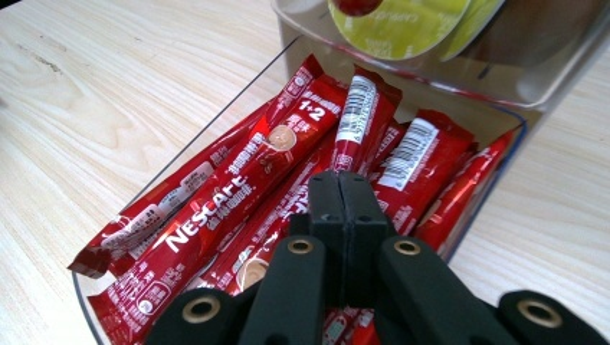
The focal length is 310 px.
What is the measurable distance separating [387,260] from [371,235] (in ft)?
0.04

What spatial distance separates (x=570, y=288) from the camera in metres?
0.17

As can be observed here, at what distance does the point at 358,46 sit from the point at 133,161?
0.20 m

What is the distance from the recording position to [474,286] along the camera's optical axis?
0.557 ft

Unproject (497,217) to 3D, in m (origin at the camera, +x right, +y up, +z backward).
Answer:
(0.119, -0.028, -0.192)

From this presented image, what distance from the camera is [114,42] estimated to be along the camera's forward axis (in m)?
0.34

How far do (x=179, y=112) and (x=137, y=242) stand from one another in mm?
159

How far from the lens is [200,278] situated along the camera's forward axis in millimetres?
129

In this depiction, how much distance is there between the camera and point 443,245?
0.361 ft

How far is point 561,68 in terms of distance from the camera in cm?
9.2

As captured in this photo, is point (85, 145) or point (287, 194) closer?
point (287, 194)

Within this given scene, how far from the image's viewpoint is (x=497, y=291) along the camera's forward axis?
168 millimetres

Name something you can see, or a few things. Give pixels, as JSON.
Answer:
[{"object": "clear tray", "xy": [238, 94]}]

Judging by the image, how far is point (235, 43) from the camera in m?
0.32

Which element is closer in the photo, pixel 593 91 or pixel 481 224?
pixel 481 224

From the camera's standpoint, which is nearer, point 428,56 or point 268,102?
point 428,56

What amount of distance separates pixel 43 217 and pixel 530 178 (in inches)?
13.07

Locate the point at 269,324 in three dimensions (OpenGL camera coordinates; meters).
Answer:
(-0.006, -0.024, -0.050)
